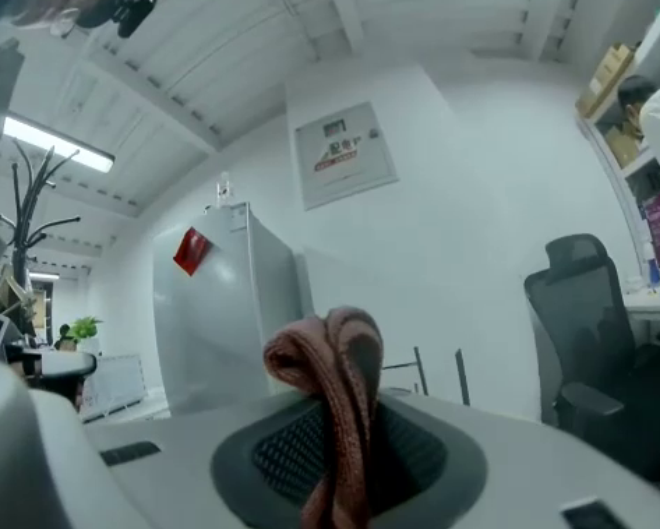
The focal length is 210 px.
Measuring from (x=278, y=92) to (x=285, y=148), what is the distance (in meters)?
0.620

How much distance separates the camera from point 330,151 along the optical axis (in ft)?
3.484

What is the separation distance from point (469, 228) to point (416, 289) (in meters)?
0.350

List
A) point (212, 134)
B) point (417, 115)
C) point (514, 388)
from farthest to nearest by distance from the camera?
point (212, 134)
point (417, 115)
point (514, 388)

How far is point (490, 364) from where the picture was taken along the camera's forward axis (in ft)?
2.110

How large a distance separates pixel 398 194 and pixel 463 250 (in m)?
0.377

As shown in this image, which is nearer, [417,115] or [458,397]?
[458,397]

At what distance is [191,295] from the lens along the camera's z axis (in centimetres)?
72.6

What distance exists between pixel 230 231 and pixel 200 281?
0.219 m

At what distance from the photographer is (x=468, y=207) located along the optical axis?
78.0 cm

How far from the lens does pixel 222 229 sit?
30.04 inches

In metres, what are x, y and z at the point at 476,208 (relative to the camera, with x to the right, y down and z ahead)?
(0.621, -0.252, 0.766)

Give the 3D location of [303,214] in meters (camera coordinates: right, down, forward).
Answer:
(-0.134, -0.253, 1.050)

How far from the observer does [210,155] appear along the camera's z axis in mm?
1858

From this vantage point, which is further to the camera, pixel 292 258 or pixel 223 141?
pixel 223 141

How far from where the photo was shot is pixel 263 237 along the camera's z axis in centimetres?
86.4

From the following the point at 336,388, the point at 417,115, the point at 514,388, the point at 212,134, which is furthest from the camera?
the point at 212,134

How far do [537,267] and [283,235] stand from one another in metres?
1.406

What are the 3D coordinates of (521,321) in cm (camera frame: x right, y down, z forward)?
(76.9, 22.2, 62.8)

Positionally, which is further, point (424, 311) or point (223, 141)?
point (223, 141)

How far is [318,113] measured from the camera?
3.772ft

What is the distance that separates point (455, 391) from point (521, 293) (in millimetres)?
489

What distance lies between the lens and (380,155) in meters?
0.957
